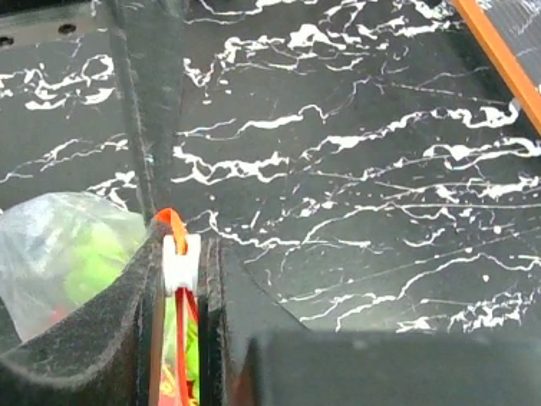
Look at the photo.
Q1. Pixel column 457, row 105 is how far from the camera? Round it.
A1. About 22 inches.

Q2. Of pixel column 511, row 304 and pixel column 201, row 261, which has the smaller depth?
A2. It looks like pixel column 201, row 261 is nearer.

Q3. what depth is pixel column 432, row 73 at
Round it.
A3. About 23 inches from the camera.

